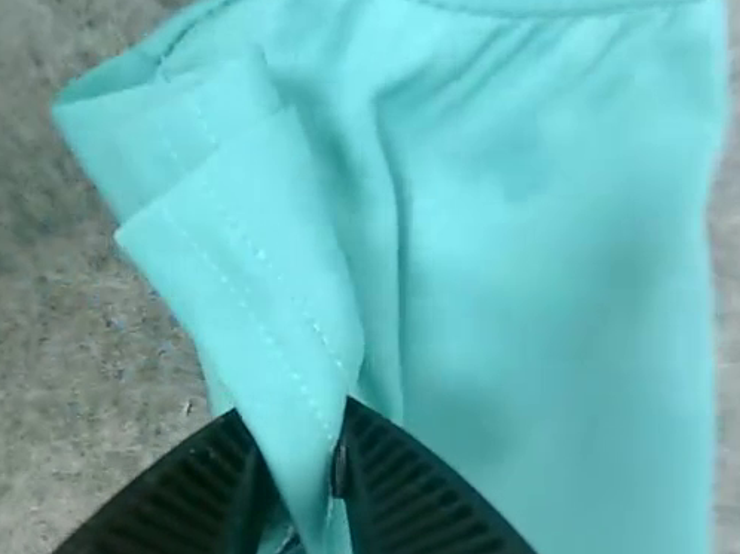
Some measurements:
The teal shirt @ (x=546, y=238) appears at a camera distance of 0.151 m.
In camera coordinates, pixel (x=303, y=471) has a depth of 0.119 m.
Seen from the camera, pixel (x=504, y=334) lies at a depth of 0.156 m.
